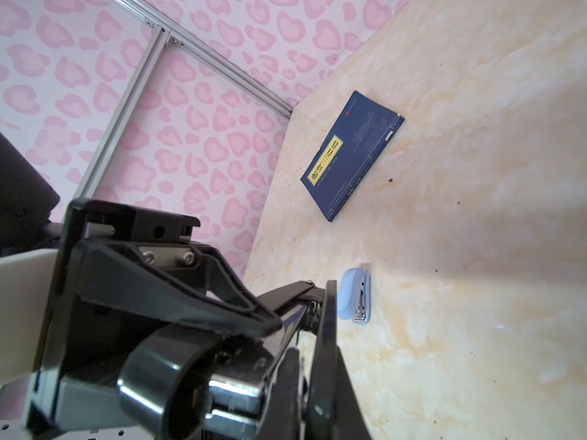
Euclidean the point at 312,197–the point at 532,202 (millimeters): 320
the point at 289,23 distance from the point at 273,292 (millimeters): 653
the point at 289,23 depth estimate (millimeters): 590
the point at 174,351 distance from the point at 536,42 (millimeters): 370
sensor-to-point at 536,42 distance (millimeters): 224
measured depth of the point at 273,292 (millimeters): 147
